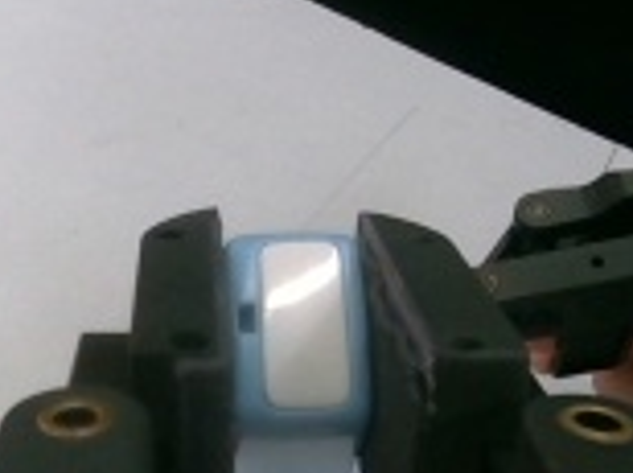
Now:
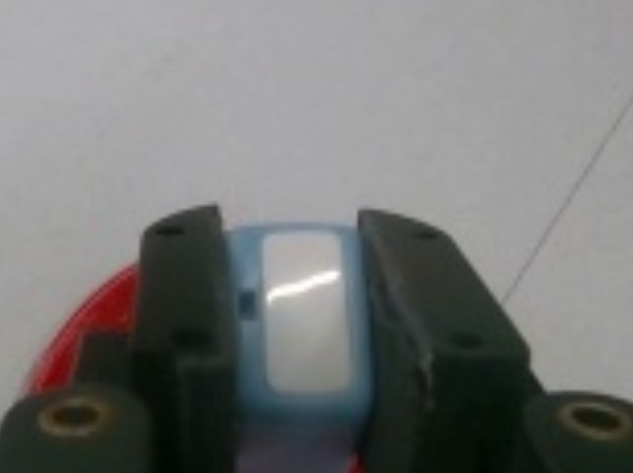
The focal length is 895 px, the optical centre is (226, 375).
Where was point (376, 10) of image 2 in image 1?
[11, 296]
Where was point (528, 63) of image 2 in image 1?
hidden
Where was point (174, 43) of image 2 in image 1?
out of view
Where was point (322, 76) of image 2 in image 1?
out of view
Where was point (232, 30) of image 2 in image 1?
out of view
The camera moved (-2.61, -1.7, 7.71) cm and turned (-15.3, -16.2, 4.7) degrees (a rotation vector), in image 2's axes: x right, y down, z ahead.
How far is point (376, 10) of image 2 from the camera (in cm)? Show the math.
Match in image 1: (11, 296)
Lens distortion: small
Without the rotation = (11, 296) rotated by (15.3, 16.2, -4.7) degrees = (248, 56)
Disparity in x = 248 − 376 = -128 px
Pixels from centre = 248 − 226 = 22 px
Depth = (focal length × move right − pixels from centre × move ahead) ÷ disparity = (895 × (-2.61) − 22 × 7.71) ÷ (-128) = (-2335.95 − 169.62) ÷ (-128) = -2505.57 ÷ (-128) = 19.6 cm
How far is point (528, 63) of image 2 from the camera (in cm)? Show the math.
Match in image 1: hidden, so can't triangulate
Estimated depth ≈ 18.5 cm
